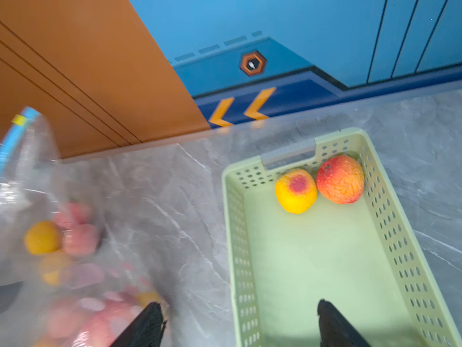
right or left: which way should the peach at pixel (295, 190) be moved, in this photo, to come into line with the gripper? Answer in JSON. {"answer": "left"}
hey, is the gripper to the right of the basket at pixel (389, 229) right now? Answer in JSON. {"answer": false}
